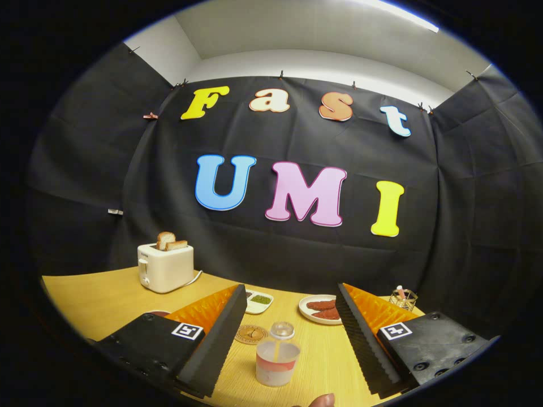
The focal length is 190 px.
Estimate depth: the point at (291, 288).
It's about 0.744 meters away.
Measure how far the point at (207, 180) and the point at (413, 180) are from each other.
1.040 meters
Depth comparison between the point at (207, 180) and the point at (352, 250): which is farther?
I'd go with the point at (207, 180).
